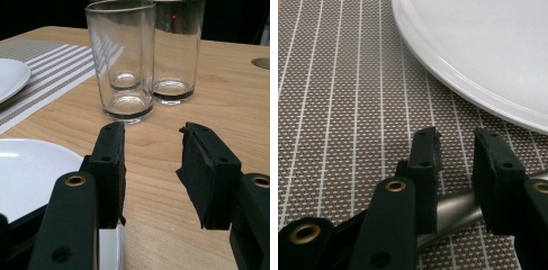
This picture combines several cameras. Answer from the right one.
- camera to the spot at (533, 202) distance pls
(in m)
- 0.059m
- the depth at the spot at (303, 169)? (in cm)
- 10.8cm
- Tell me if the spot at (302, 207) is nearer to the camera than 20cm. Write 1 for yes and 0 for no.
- 1
